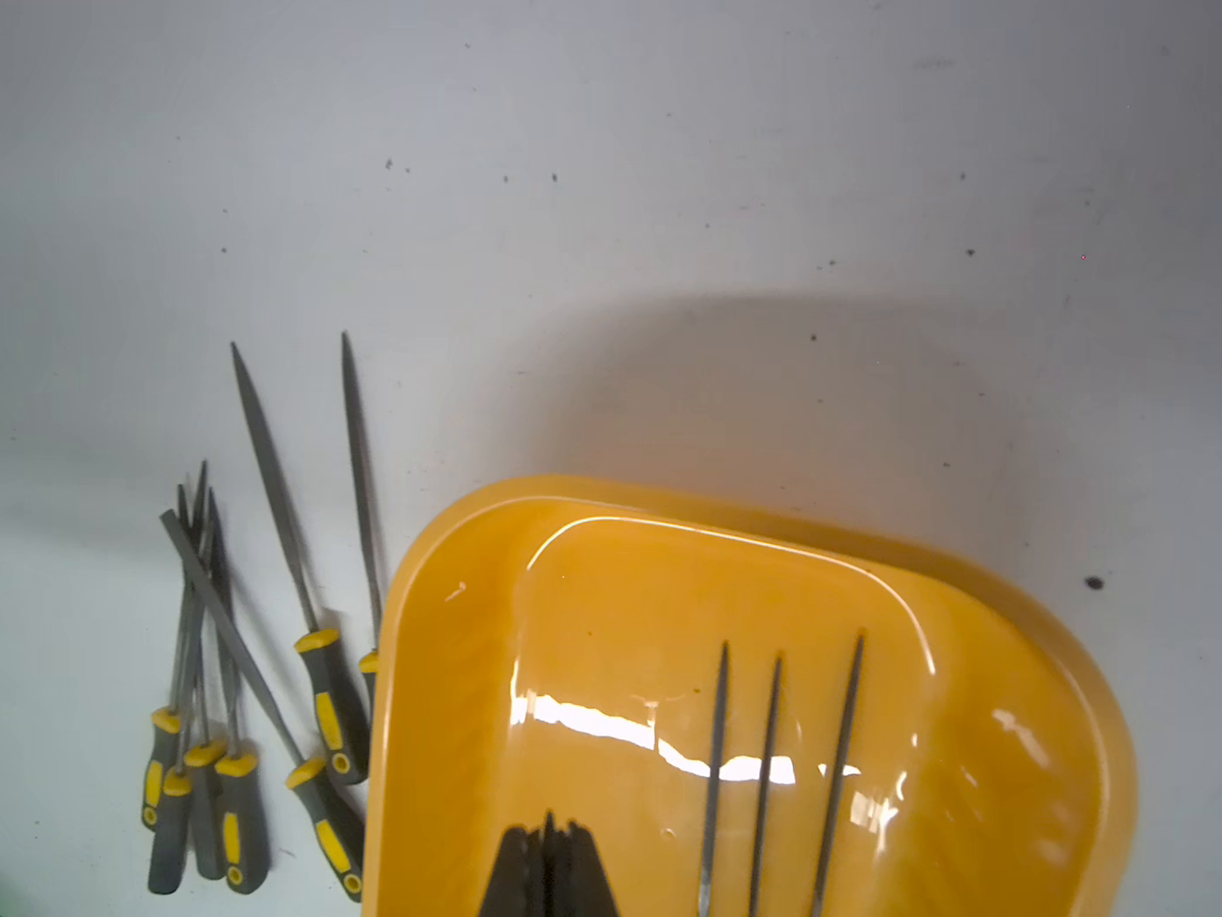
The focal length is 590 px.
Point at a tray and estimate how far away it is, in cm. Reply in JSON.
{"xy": [572, 594], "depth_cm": 20.6}
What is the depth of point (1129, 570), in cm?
15.7
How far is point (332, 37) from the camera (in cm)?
20.6
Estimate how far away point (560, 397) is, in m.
0.199
